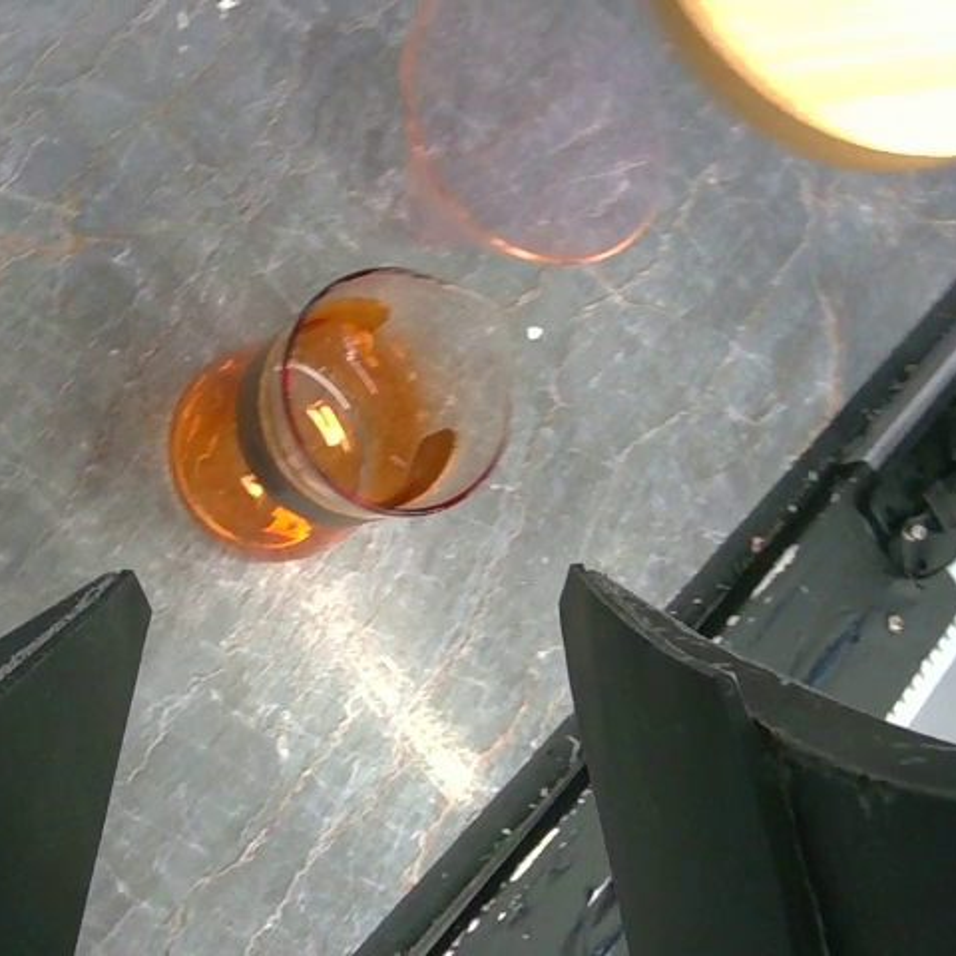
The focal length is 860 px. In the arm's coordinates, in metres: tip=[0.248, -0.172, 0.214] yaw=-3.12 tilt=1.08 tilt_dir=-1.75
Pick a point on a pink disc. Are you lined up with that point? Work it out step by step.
Pink disc: pixel (526, 130)
Spot straight below the gripper: (169, 604)
Error right in the picture: about 0.170 m
Error up in the picture: about 0.237 m
Picture right, in the arm's axes = (cos(yaw), sin(yaw)) = (cos(-3.12), sin(-3.12)) = (-1.000, -0.022)
Picture up, in the arm's axes = (-sin(yaw), cos(yaw)) = (0.022, -1.000)
Move = error right * picture right + error up * picture up = 0.170 * (-1.000, -0.022) + 0.237 * (0.022, -1.000) = (-0.165, -0.241) m
New position = tip + move = (0.248, -0.172) + (-0.165, -0.241) = (0.083, -0.413) m
Distance to move = sqrt((-0.165)^2 + (-0.241)^2) = 0.292 m
Lined up (within 0.02 m)? 0.292 >= 0.02, so no
